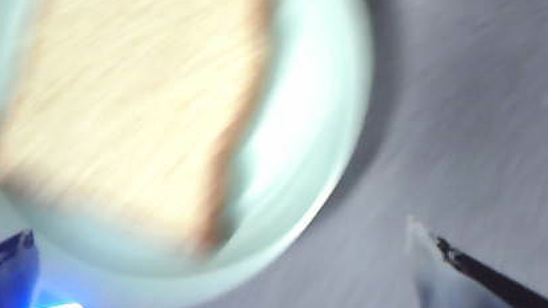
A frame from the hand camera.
[request] Say whether the arm needs to shift left or right to align with the mint-green plate seen at 292,155.
[reply] right
[request] Would lining up on the bread seen at 124,122 mean heading right? True or false?
[reply] false
